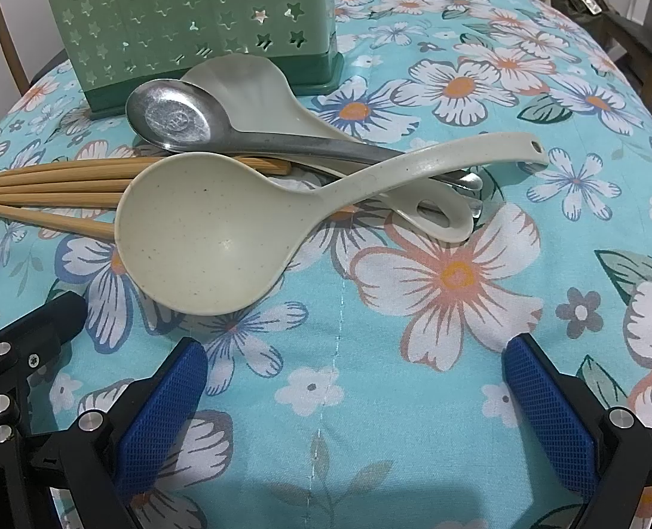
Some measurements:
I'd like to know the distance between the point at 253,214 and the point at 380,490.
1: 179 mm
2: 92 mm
2: 92 mm
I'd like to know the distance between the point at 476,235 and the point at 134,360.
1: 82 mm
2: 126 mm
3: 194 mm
2: 126 mm
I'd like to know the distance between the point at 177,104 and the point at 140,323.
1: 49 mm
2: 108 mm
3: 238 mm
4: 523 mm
2: 108 mm
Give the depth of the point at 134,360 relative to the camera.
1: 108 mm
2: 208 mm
1: 108 mm
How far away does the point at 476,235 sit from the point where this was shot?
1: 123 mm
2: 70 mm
1: 123 mm
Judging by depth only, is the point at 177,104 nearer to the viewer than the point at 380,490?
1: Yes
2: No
2: No
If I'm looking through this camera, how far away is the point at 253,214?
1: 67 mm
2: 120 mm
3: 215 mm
2: 120 mm
